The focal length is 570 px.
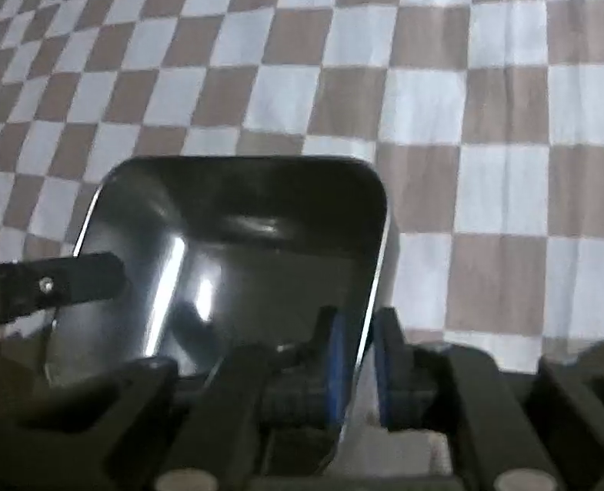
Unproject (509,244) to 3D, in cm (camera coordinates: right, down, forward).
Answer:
(8.3, 0.0, 21.8)

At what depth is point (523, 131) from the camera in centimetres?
23.0

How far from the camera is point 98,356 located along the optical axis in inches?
8.34

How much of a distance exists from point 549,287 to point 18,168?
0.355 metres

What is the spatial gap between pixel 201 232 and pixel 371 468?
0.117m

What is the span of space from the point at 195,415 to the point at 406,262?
0.171 meters

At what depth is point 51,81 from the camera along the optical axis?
397 millimetres

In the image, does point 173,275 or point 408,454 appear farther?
point 173,275

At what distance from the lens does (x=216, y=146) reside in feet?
0.988

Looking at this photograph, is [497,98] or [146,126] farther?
[146,126]

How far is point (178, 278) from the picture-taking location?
0.238 meters

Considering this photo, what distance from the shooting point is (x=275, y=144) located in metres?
0.284

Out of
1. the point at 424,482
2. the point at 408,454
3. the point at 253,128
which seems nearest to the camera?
the point at 424,482

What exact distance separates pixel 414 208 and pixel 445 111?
0.049 metres

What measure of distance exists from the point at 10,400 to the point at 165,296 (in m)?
0.167

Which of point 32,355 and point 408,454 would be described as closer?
point 408,454

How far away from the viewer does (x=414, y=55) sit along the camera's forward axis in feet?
0.872

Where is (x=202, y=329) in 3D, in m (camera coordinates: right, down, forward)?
(-0.040, 0.034, 0.229)

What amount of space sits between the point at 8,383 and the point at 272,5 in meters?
0.284

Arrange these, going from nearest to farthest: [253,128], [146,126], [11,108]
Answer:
[253,128], [146,126], [11,108]

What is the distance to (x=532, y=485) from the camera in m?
0.056

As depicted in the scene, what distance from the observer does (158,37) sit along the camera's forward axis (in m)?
0.356

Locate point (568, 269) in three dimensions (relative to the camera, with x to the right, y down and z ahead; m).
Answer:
(0.102, 0.011, 0.204)
